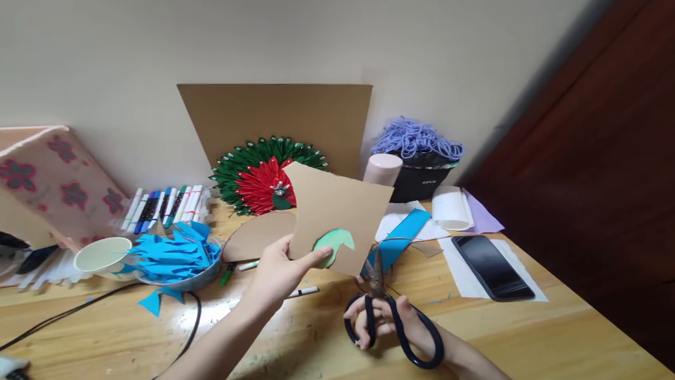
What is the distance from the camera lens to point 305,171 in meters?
0.31

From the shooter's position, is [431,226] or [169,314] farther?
[431,226]

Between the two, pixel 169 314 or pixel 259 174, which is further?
pixel 259 174

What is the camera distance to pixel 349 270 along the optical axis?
282mm

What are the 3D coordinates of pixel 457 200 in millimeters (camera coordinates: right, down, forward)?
(272, 35, 553)

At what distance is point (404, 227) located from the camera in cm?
49.4

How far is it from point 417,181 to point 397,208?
0.09 metres

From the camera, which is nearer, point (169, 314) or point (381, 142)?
point (169, 314)

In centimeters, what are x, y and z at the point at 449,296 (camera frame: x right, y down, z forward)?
(18.0, 22.9, 37.3)

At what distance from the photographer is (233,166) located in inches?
17.85

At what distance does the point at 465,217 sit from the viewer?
19.92 inches

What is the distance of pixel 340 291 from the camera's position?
0.36m

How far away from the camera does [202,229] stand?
360 millimetres

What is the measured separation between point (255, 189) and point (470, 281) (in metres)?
0.45

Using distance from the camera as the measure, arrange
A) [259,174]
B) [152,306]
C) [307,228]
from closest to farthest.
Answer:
[307,228] < [152,306] < [259,174]

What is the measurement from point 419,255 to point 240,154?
42.3cm

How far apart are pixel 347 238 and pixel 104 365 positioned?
0.37m

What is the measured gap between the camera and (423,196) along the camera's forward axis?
56.6 centimetres

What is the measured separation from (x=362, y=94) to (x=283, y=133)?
6.50 inches

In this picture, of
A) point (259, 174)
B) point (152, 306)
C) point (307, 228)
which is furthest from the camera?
point (259, 174)

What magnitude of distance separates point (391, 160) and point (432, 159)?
0.10 m

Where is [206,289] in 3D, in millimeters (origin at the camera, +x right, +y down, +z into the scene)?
(-208, 210, 349)

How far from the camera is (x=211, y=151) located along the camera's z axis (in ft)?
1.42
